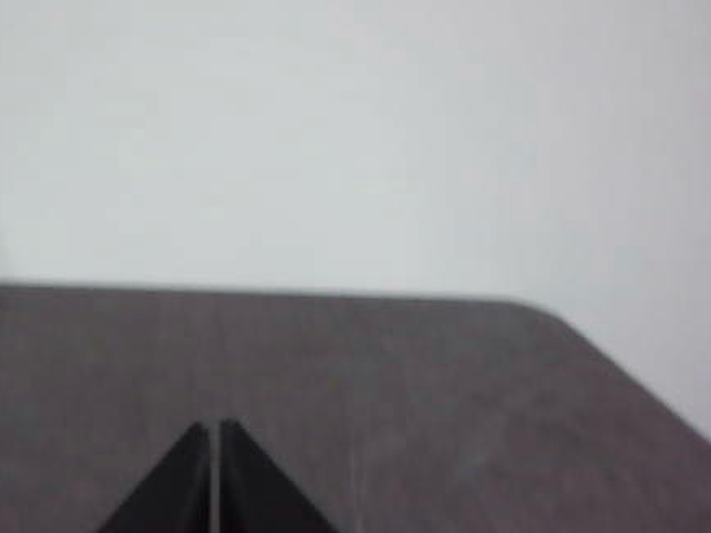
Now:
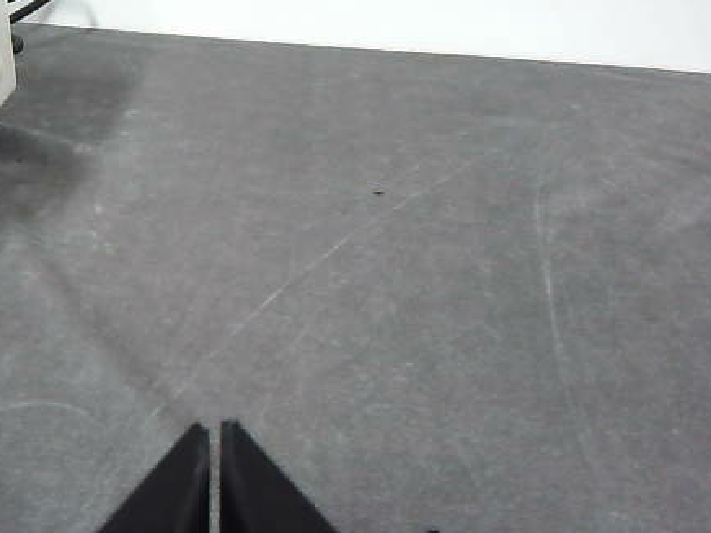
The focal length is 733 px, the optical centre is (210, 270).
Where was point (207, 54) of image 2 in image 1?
[59, 305]
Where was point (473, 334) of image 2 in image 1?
out of view
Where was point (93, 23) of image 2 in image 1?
out of view
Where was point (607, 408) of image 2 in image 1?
out of view
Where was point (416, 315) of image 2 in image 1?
out of view
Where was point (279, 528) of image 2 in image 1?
on the gripper
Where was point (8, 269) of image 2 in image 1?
out of view
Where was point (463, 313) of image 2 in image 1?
out of view
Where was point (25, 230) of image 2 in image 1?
out of view
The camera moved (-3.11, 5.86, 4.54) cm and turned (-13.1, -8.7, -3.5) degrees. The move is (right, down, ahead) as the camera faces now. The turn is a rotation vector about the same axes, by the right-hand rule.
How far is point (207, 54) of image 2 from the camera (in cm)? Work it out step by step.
Same point in image 1: (59, 305)
Lens distortion: small
With the camera's turn undone = (59, 305) rotated by (13.1, 8.7, 3.5) degrees = (175, 131)
Shift in y = 131 - 54 = 77 px
Pixels from centre = 131 - 270 = -139 px
Depth = (focal length * move down - pixels from centre * move ahead) / shift = (733 * 5.86 - (-139) * 4.54) / 77 = (4295.38 - (-631.06)) / 77 = 4926.44 / 77 = 64.0 cm
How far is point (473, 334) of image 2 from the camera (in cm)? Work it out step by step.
Same point in image 1: out of view, so can't triangulate
Estimated depth: about 33.7 cm
